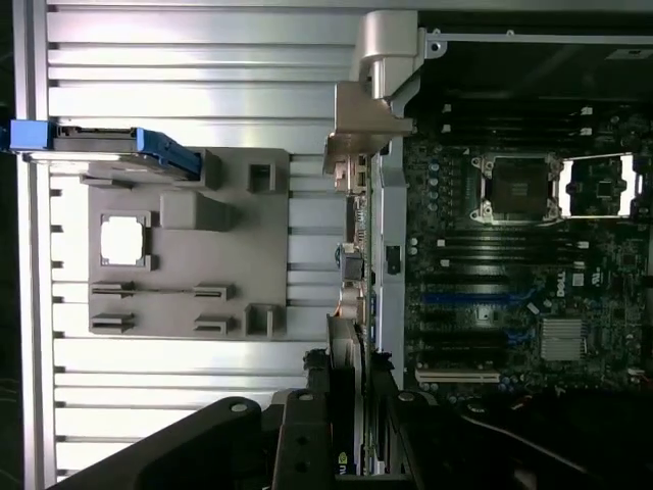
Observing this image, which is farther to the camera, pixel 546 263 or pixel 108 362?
pixel 108 362

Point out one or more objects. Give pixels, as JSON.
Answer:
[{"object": "gpu", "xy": [354, 246]}]

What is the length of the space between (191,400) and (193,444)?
0.41m

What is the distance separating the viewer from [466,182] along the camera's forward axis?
1.385 ft

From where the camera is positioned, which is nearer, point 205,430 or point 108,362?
point 205,430

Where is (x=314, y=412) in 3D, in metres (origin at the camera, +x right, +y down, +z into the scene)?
(-0.003, 0.040, 0.099)

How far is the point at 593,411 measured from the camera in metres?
0.40

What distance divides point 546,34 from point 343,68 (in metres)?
0.22

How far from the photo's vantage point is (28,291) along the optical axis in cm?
45.2

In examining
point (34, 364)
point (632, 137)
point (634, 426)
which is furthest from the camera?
point (34, 364)

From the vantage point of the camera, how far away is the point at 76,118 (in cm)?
44.4

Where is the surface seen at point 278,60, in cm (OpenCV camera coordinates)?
(-5.2, -20.7, 43.6)

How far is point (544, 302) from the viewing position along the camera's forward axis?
42.7 cm

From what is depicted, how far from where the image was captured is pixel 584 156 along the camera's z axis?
393mm

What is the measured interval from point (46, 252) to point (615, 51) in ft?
1.91

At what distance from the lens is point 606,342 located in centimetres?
43.0

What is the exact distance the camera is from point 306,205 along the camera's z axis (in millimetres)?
443

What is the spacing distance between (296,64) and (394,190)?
0.24m
